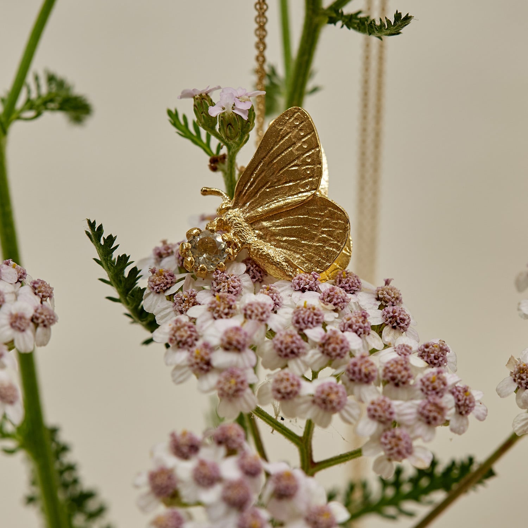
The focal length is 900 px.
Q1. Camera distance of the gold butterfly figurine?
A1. 9.0 centimetres

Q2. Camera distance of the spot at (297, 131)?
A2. 8.9 centimetres

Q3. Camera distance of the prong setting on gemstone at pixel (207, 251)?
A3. 8.8 centimetres

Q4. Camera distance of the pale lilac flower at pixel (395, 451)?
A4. 7.8 centimetres

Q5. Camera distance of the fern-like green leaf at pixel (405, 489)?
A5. 10.0 centimetres

